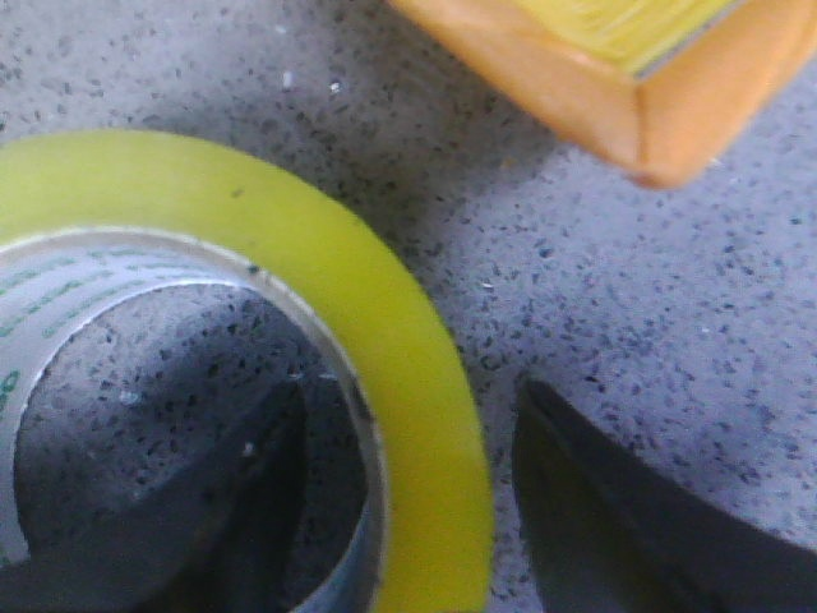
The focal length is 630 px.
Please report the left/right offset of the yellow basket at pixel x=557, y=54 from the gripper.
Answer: From here, 18 mm to the right.
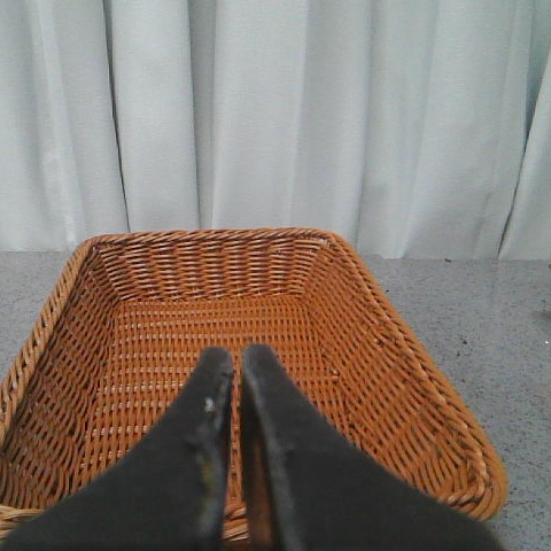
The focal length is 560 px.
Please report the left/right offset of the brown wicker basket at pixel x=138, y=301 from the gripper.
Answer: From here, 83 mm to the left.
